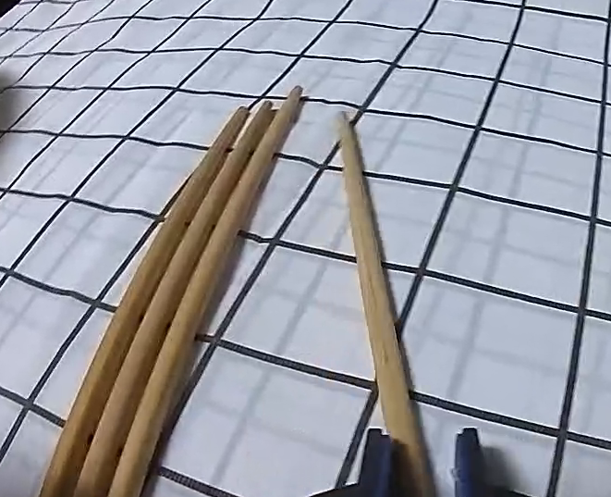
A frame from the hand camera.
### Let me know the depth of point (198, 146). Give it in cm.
22.3 cm

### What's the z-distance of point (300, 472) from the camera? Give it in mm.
124 mm

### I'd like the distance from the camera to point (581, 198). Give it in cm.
17.3 cm

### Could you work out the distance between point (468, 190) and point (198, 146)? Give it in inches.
4.2 in

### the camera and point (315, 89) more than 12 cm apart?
Yes

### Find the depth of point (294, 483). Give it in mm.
123 mm

